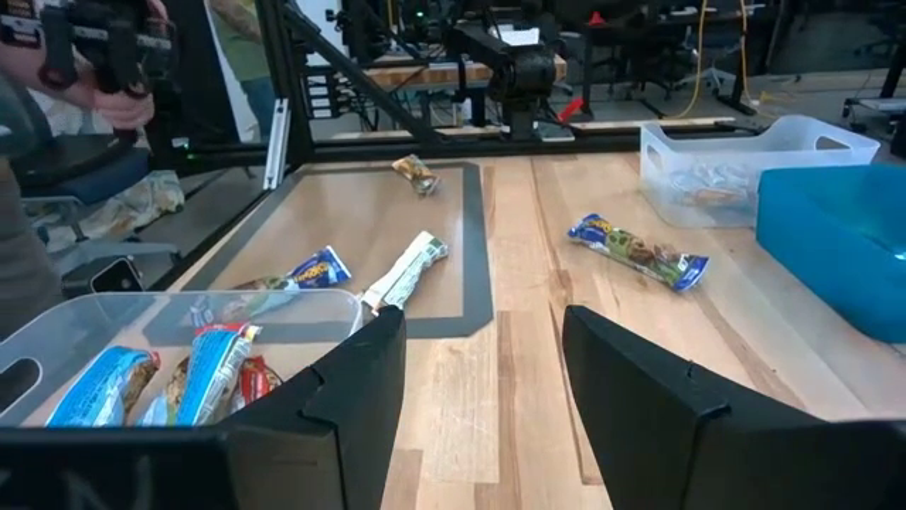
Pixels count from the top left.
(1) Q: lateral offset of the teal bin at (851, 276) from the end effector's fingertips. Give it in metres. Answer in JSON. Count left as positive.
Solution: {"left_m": -0.282}
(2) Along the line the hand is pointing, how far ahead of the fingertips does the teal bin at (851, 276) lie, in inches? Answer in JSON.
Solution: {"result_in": 8.3}
